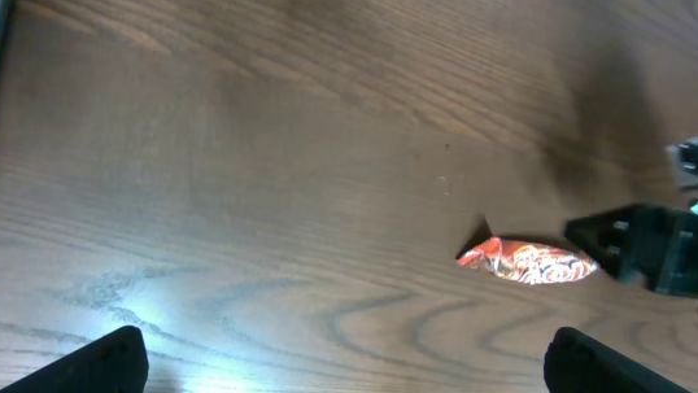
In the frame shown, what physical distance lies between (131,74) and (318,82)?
6.62 inches

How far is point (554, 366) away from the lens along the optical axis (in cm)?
9.2

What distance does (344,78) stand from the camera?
1.400 ft

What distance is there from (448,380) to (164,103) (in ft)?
1.343

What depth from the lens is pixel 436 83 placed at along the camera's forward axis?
461 mm

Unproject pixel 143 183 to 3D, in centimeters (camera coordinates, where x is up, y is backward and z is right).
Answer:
(1.1, -36.7, -18.1)

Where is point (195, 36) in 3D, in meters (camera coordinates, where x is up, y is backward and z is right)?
(0.145, -0.381, -0.140)

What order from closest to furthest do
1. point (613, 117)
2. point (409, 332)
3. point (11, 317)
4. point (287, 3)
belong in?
point (11, 317), point (287, 3), point (409, 332), point (613, 117)

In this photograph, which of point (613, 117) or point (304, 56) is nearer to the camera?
point (304, 56)

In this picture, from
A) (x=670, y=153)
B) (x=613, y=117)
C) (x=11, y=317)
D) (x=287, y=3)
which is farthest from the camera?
(x=670, y=153)

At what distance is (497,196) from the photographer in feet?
1.599

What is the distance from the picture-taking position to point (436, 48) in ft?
1.515

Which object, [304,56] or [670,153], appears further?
[670,153]

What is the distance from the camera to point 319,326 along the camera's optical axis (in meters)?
0.419

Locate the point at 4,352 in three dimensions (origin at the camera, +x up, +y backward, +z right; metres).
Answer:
(-0.126, -0.333, -0.280)

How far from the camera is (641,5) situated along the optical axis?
0.564 m

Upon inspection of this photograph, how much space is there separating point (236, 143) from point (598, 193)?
44.9cm

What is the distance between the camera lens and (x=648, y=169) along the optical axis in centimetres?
56.7

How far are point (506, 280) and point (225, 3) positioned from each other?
42.0 cm

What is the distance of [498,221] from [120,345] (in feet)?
1.499

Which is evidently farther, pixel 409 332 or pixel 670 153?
pixel 670 153

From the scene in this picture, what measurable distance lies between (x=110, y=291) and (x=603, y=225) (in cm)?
43.8

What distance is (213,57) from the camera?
386 millimetres
